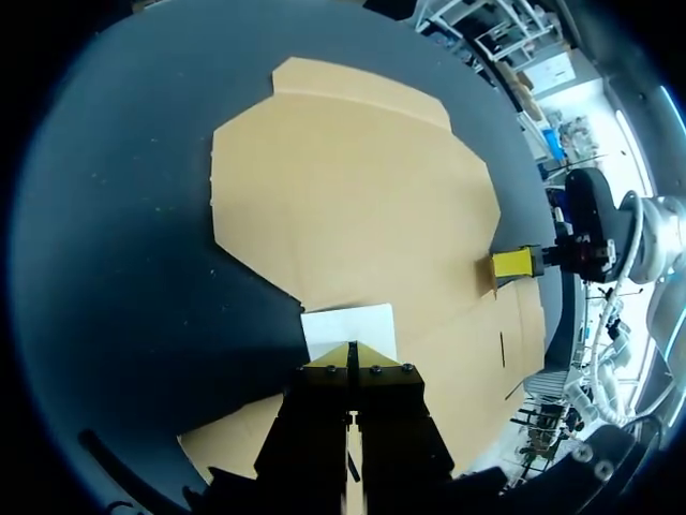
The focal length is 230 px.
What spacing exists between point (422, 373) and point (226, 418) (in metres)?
0.130

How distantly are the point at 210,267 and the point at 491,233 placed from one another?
24.6 cm

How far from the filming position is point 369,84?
153 millimetres

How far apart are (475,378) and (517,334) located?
0.107m

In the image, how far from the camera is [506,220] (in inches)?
9.31

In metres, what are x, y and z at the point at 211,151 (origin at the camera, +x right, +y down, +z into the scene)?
(-0.077, -0.062, 0.094)

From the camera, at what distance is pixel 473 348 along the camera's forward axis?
0.570 feet

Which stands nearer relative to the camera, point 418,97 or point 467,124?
point 418,97

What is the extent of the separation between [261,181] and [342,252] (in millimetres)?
59

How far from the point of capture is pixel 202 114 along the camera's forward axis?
0.295ft

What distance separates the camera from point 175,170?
83mm

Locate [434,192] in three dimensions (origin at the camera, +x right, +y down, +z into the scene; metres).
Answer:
(0.066, -0.059, 0.168)

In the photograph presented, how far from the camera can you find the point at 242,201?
0.329 feet

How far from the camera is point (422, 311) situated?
0.148 m

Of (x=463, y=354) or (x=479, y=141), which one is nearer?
(x=463, y=354)

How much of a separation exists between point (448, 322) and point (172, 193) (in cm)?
19.9

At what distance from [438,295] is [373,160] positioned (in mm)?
107

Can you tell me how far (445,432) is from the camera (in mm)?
151

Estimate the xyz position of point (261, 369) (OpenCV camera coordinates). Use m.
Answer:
(-0.045, 0.051, 0.096)

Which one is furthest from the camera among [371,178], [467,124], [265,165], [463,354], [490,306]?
[467,124]

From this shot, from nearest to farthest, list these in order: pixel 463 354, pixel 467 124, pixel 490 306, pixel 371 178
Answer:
1. pixel 371 178
2. pixel 463 354
3. pixel 490 306
4. pixel 467 124

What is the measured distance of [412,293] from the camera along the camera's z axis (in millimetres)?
144

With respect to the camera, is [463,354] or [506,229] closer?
[463,354]
